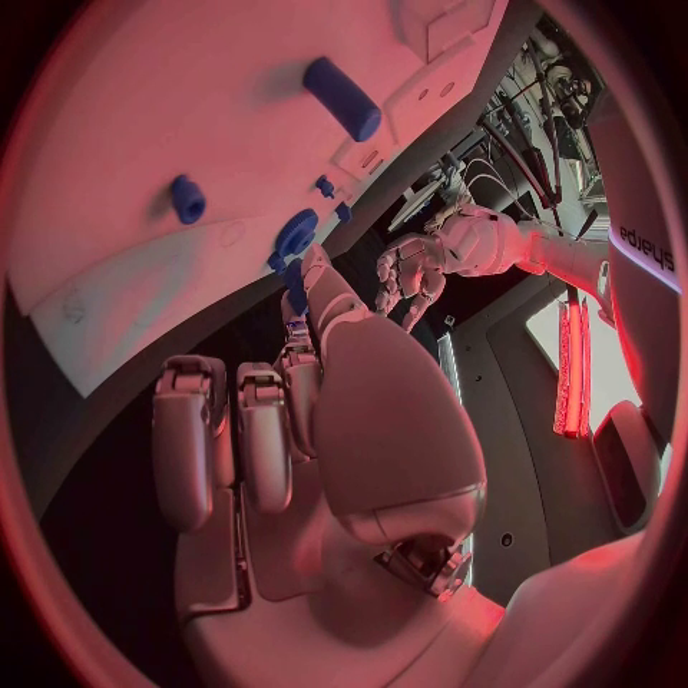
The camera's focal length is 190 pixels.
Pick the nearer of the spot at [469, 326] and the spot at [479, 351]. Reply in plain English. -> The spot at [479, 351] is in front.
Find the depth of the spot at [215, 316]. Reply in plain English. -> It's roughly 0.25 meters from the lens.
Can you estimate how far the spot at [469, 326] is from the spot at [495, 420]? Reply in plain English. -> I'd say 1.39 meters.
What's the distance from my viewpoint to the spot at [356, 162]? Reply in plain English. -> Estimated at 0.18 meters.
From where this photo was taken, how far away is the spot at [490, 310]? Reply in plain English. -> Estimated at 2.23 meters.
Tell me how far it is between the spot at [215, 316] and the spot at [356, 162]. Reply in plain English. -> 0.25 meters or so.
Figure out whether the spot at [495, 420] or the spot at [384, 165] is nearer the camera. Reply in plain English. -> The spot at [384, 165].
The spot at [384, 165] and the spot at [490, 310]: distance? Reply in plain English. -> Best guess: 2.90 meters.
